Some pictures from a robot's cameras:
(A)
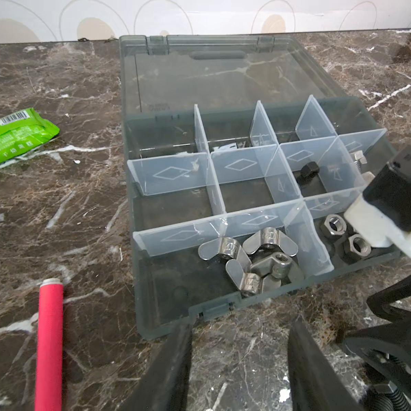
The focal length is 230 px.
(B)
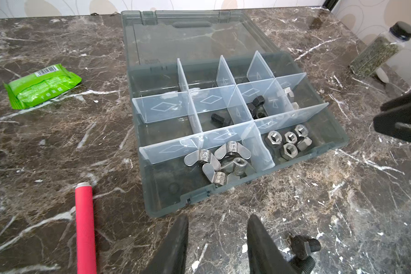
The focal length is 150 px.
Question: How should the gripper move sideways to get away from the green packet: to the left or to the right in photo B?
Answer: right

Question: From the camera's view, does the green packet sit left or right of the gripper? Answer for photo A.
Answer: left

